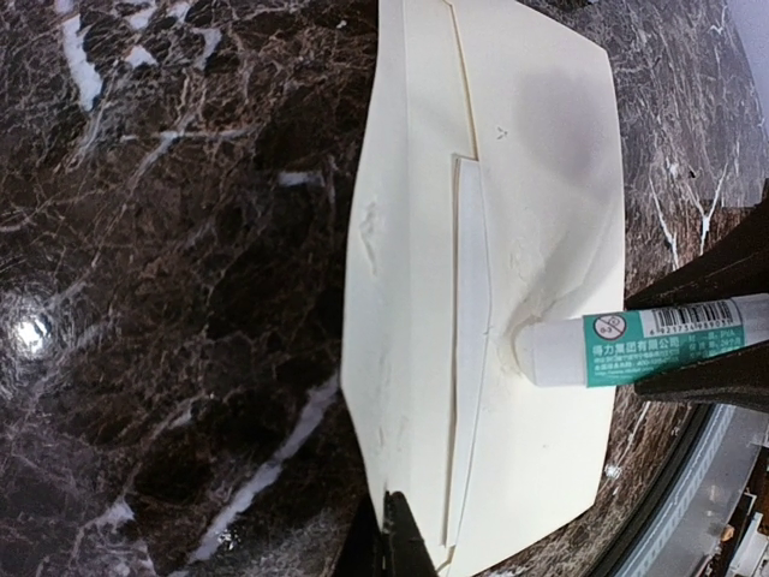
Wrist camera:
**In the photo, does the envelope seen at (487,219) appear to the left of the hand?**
No

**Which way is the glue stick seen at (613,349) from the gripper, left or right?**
The glue stick seen at (613,349)? right.

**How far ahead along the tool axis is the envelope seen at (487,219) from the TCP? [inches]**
Close to 2.2 in.

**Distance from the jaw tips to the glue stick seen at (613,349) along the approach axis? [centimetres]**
About 2.6 cm, forward only.

